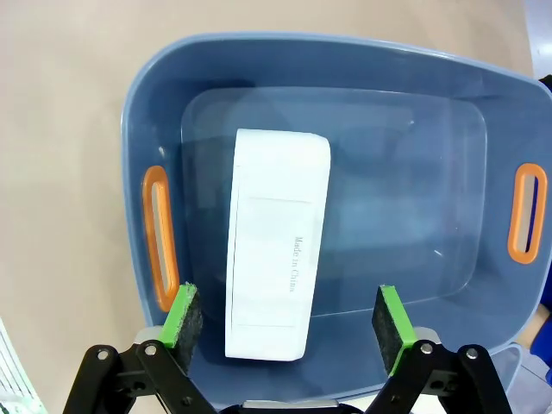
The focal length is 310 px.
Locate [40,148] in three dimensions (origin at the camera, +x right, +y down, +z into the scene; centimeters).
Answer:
(-19.7, -5.4, 20.3)

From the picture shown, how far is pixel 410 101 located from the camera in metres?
0.221

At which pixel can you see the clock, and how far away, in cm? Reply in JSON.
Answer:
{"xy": [276, 241], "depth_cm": 15.4}

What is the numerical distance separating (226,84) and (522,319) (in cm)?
29.4

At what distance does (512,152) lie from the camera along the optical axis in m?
0.205

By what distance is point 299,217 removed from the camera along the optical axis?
15.3 centimetres

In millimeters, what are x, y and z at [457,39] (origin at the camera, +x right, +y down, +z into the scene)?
(168, -161, 223)

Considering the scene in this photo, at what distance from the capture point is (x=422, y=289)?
25.7 cm

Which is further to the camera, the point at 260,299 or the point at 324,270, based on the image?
the point at 324,270

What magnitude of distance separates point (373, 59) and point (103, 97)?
19.3 centimetres

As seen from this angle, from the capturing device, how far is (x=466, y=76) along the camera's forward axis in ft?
0.518

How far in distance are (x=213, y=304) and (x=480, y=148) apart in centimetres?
26.7

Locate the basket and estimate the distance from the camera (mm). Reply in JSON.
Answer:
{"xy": [345, 61], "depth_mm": 155}

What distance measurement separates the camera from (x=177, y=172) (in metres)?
0.204

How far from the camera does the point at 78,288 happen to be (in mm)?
232

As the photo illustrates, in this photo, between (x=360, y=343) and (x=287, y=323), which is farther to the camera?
(x=360, y=343)

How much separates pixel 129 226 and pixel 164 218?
1.42 inches

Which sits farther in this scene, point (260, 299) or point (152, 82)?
point (260, 299)

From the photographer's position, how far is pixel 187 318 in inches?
4.62
